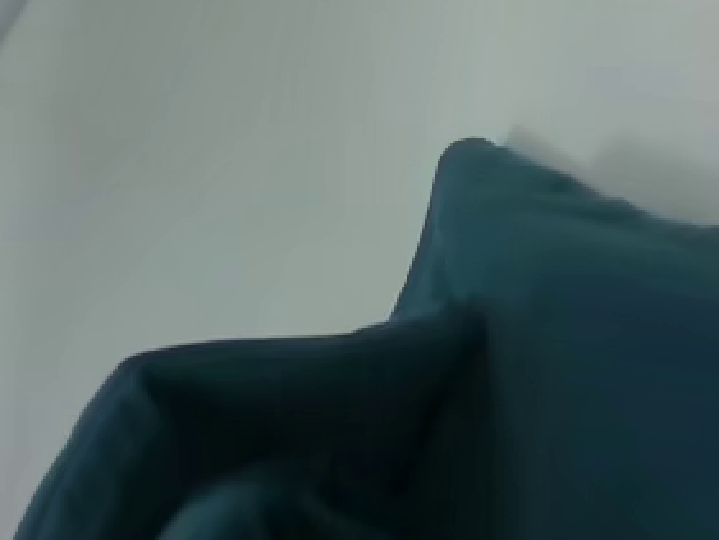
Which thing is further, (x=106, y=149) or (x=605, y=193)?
(x=106, y=149)

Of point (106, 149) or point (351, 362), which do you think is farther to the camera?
point (106, 149)

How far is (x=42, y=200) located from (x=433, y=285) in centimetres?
55.6

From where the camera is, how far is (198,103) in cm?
71.9

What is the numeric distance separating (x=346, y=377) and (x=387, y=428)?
0.019 m

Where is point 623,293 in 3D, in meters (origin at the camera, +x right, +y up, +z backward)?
(0.057, -0.005, -0.344)

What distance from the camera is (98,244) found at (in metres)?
0.781

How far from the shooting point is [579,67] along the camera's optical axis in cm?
42.7

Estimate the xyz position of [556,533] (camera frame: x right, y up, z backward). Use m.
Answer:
(0.042, -0.056, -0.335)

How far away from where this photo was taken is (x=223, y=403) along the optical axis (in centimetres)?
32.7

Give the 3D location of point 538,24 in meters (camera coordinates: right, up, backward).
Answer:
(0.052, 0.072, -0.456)

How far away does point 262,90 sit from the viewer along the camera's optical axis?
649 mm

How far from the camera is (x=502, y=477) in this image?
0.351 metres

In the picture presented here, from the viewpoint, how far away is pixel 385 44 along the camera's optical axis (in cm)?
55.1

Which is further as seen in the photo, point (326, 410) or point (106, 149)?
point (106, 149)

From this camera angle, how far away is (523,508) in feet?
1.128

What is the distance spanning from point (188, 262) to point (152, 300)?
34 mm

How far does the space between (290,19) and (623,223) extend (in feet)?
1.029

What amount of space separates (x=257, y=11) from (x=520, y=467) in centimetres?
38.7

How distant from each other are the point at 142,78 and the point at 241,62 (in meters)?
0.149

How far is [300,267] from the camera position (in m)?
0.546
